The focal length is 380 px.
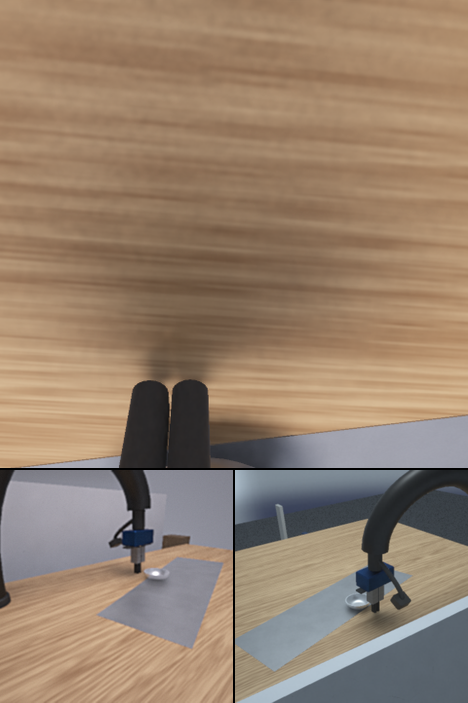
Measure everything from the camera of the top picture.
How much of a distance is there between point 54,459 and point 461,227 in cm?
17.1

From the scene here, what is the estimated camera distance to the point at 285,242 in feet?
0.351

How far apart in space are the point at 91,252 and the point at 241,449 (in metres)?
0.105

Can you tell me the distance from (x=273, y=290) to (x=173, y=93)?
62 millimetres

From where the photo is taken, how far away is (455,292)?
120 millimetres

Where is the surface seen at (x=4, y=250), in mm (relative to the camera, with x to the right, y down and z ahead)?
(-63, 4, 101)

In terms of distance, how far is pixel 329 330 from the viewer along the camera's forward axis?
125 millimetres

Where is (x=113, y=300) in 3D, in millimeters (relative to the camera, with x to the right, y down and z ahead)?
(-36, 20, 113)

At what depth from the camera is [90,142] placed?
8.9 centimetres

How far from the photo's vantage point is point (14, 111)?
0.274ft

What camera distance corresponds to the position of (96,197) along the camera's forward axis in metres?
0.096

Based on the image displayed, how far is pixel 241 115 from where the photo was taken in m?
0.088

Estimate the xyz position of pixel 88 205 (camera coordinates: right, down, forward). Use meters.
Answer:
(-0.038, -0.007, 0.097)

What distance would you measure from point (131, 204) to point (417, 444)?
14.9cm

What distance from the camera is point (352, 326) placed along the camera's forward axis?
0.410 feet

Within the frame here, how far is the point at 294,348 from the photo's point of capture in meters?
0.128

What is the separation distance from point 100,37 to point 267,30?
35 mm
